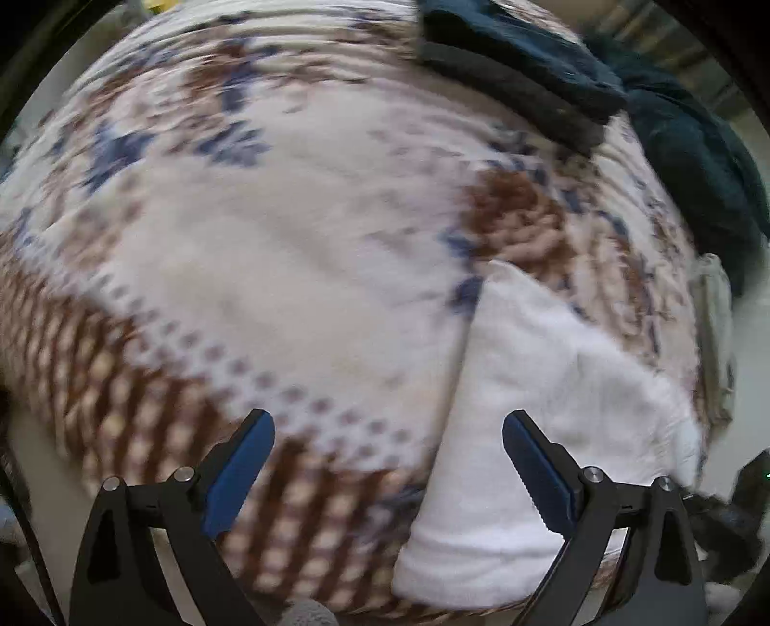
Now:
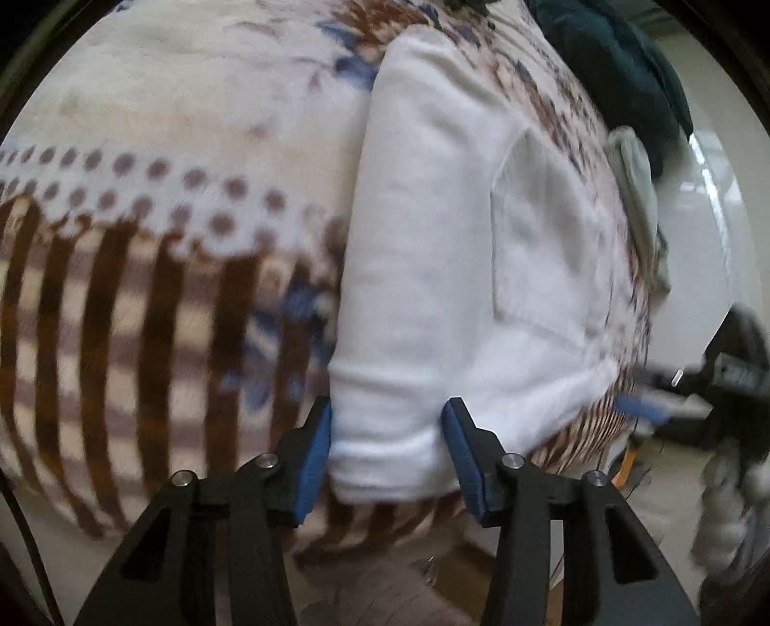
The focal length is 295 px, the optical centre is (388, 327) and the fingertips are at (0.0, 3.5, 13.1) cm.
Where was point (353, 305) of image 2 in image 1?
[430, 496]
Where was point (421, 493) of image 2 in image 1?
[446, 604]
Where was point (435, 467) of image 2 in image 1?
[460, 593]
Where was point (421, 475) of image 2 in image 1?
[450, 596]
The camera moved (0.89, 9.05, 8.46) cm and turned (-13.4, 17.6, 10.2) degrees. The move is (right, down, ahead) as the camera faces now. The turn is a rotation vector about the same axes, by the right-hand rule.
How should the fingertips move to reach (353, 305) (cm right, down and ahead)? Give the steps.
In image 1: (430, 496)
Lens distortion: too large to triangulate
Depth by eye ≈ 12.4 cm
Right of the camera = (x - centre x) × depth / focal length = (353 - 388) × 12.4 / 295 = -1.5 cm
Down from the camera = (y - centre y) × depth / focal length = (305 - 327) × 12.4 / 295 = -0.9 cm
From the fingertips = (right, down, depth) - fingertips = (-1.5, -0.9, 12.4) - (0.0, 3.5, 13.1) = (-1.5, -4.4, -0.7) cm
Is that point where the fingertips would close? no
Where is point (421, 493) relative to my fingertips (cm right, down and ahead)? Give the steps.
In image 1: (446, 604)
Lens distortion: too large to triangulate
Depth by eye ≈ 13.6 cm
Right of the camera ≈ 1.8 cm
Down from the camera ≈ 8.7 cm
From the fingertips = (right, down, depth) - fingertips = (1.8, 8.7, 13.6) - (0.0, 3.5, 13.1) = (1.8, 5.2, 0.5) cm
Is that point where the fingertips would close? no
